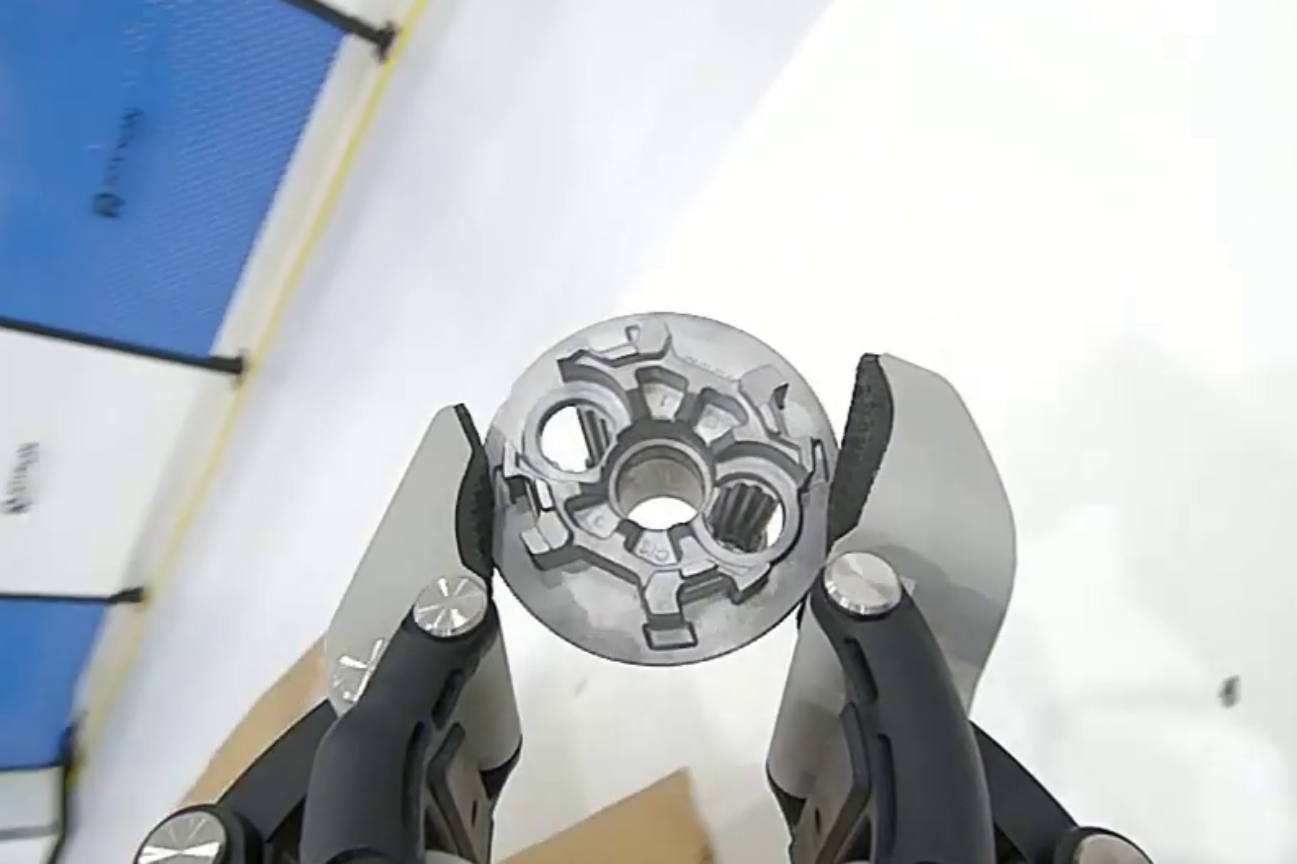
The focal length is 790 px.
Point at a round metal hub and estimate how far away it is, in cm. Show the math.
Pixel: (664, 459)
Opposite edges: (659, 314), (659, 663)
Apparent span = 663 - 314 = 349 px
Actual span ~ 5.2 cm
Depth = focal length * actual span / apparent span = 790 * 5.2 / 349 = 11.8 cm
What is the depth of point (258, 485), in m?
2.69
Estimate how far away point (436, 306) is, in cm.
201.3
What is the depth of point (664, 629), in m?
0.11
